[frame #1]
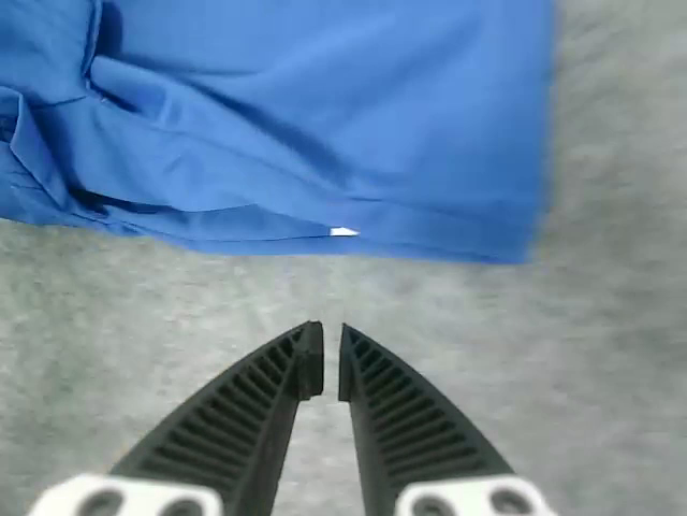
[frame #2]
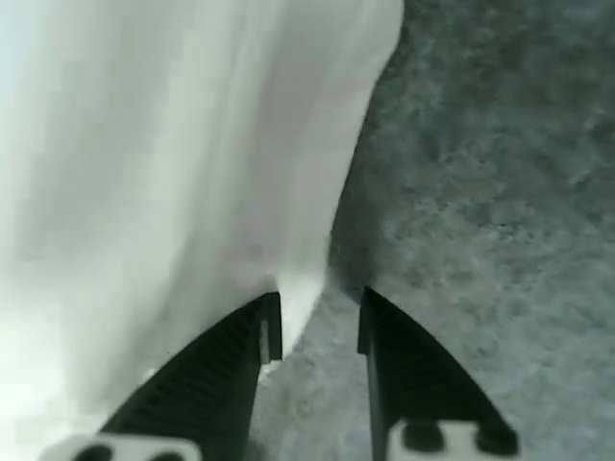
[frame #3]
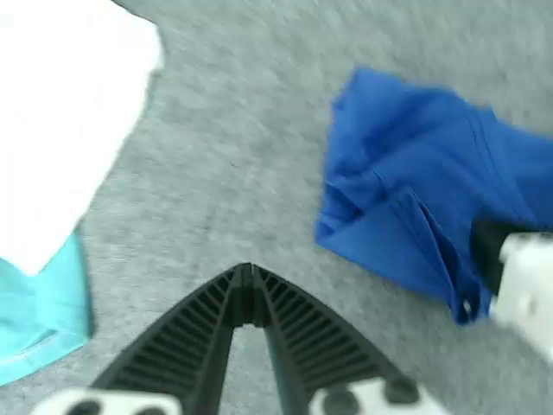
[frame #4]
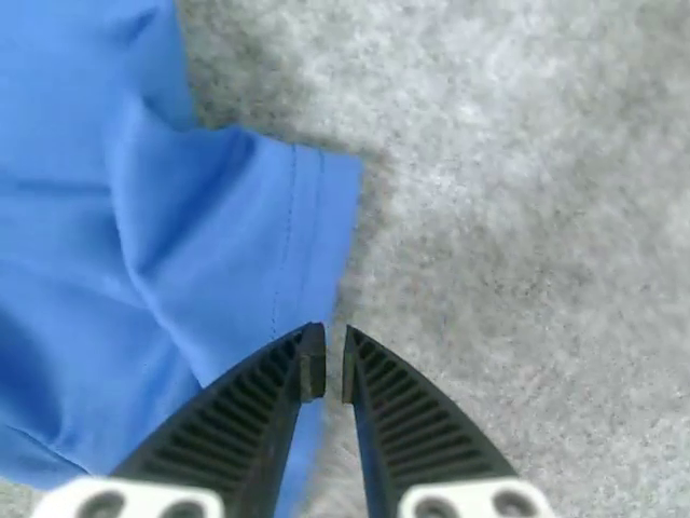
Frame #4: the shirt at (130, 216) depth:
12.2 cm
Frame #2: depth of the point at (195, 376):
11.4 cm
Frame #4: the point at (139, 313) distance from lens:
14.4 cm
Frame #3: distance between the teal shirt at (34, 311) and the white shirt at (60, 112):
13.9 cm
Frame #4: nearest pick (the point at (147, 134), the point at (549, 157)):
the point at (147, 134)
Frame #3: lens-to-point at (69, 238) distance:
27.3 cm
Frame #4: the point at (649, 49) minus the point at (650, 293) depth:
-2.4 cm
